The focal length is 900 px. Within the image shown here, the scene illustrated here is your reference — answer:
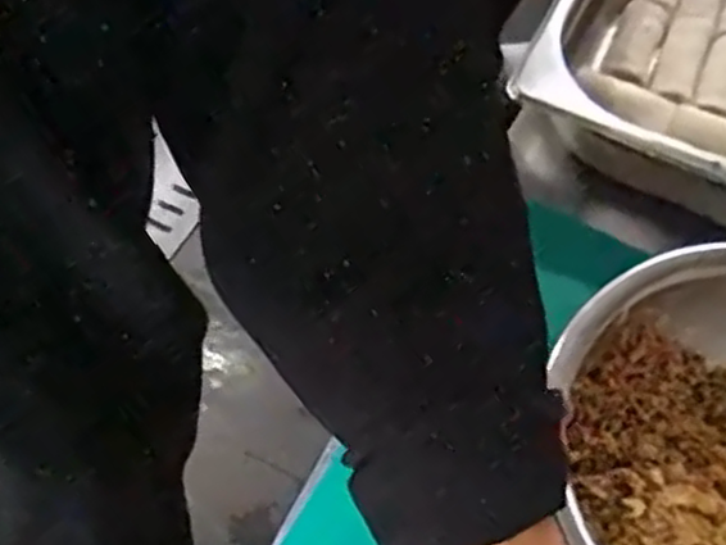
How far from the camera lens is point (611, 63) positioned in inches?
23.45

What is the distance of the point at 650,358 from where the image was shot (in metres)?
0.441

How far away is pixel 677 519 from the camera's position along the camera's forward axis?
15.98 inches

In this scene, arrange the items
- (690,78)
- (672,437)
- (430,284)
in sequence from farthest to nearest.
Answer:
(690,78), (672,437), (430,284)

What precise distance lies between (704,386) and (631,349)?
5.2 cm

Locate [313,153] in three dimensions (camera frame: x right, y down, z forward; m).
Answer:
(-0.019, -0.046, 0.360)

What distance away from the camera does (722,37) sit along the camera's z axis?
1.989 ft

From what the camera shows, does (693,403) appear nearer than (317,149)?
No

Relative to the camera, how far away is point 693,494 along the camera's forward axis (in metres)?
0.415

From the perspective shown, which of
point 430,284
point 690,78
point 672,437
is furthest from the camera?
point 690,78

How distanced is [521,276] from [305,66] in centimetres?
11.7

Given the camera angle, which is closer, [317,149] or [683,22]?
[317,149]

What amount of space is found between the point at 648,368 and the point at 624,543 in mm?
89

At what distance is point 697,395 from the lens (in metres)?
0.453

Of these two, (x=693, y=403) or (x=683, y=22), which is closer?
(x=693, y=403)

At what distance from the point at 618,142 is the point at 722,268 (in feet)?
0.395

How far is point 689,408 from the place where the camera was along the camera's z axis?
0.438 metres

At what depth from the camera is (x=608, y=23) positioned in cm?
62.5

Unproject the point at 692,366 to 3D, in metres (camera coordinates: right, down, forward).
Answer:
(0.168, 0.048, 0.451)

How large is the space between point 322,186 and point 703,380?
0.234 m

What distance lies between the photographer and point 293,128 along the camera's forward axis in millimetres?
361

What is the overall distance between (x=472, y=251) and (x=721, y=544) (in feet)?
0.622

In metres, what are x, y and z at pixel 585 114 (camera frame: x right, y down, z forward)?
(0.128, -0.089, 0.527)
